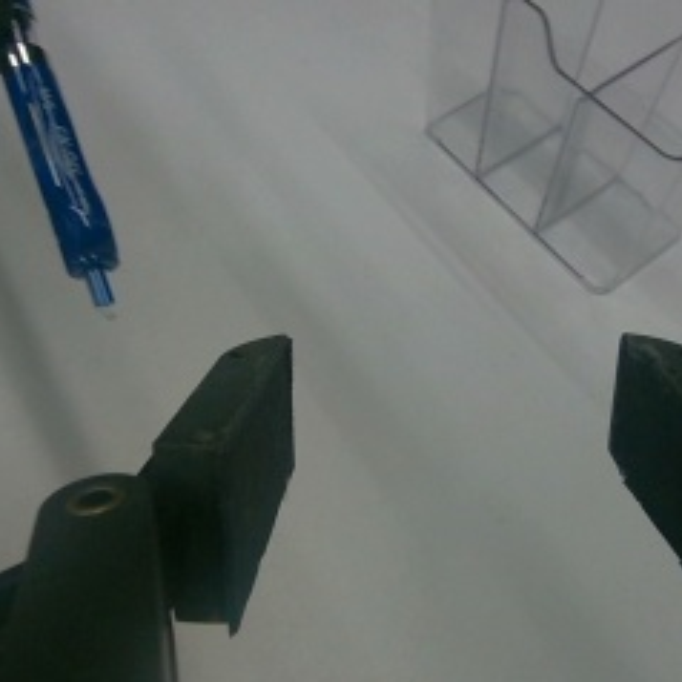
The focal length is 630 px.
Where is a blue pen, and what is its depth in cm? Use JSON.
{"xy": [55, 150], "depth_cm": 14.4}
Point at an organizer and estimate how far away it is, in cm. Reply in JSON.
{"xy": [637, 101], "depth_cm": 29.3}
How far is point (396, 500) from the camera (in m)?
0.24
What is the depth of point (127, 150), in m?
0.31
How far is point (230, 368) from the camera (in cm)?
8.9
